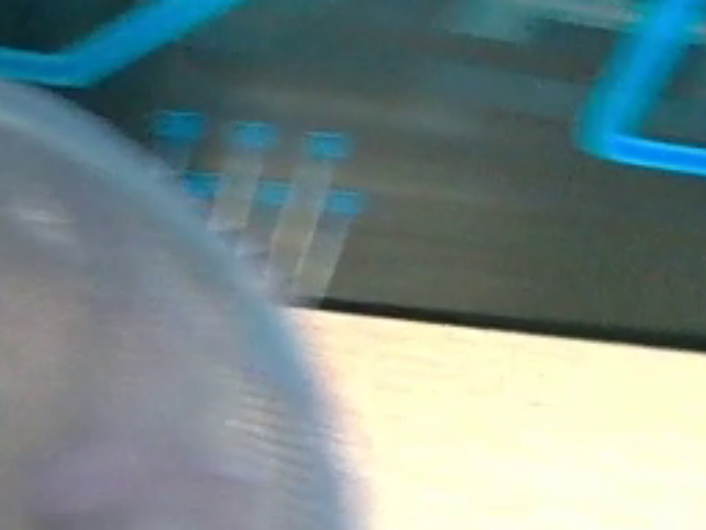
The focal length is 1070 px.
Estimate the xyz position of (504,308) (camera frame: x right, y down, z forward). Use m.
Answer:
(0.090, 0.025, 0.648)

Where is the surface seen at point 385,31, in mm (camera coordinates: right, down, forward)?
(15, -107, 481)

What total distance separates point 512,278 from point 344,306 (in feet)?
0.324

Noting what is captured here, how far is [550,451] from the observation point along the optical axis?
60.8 centimetres

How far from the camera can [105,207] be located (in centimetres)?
27.9

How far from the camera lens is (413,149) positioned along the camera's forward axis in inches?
21.28

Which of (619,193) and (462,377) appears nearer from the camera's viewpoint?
(619,193)

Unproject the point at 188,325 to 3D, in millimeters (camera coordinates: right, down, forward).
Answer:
(-41, 15, 269)

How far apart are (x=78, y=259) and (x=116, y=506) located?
0.081 m

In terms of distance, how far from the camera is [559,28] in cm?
48.6

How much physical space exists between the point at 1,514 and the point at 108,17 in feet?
0.722

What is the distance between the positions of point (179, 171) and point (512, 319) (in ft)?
0.761

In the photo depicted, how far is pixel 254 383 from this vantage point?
0.845ft

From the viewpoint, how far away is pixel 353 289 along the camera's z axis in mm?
624

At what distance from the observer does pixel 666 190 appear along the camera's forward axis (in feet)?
1.893

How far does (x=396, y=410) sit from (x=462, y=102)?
180mm

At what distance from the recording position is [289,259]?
0.601 m

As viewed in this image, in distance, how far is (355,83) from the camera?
50.4 cm

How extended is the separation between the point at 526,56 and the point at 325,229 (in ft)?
0.492
